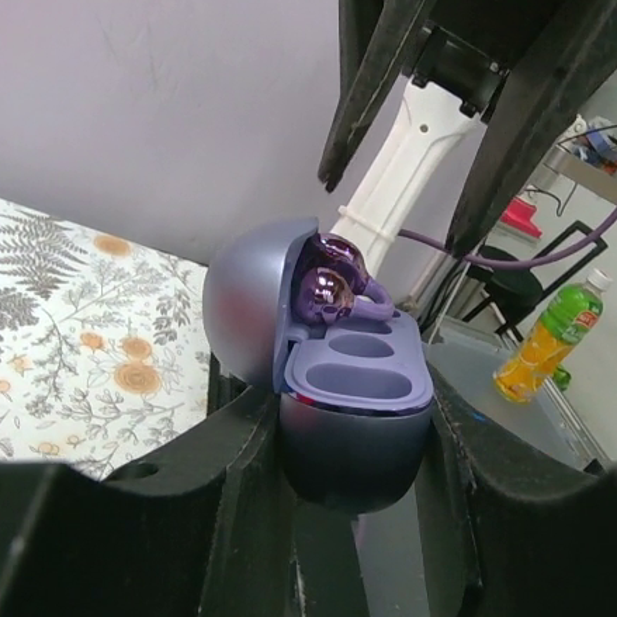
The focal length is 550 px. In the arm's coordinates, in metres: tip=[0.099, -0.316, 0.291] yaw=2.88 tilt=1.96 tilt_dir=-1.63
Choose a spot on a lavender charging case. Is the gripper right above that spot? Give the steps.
Lavender charging case: pixel (352, 382)
Spot straight below the gripper: (356, 366)
Gap right in the picture ≈ -0.010 m
Gap up in the picture ≈ -0.043 m
Picture right, in the arm's axes = (cos(yaw), sin(yaw)) = (cos(2.88), sin(2.88)) = (-0.966, 0.259)
Picture up, in the arm's axes = (-sin(yaw), cos(yaw)) = (-0.259, -0.966)
Move = gap right * picture right + gap up * picture up = -0.010 * (-0.966, 0.259) + (-0.043) * (-0.259, -0.966) = (0.021, 0.039) m
New position = tip + move = (0.099, -0.316) + (0.021, 0.039) = (0.120, -0.277) m
Length of the move = sqrt(0.021^2 + 0.039^2) = 0.044 m
Lined up (within 0.02 m)? 0.044 >= 0.02, so no
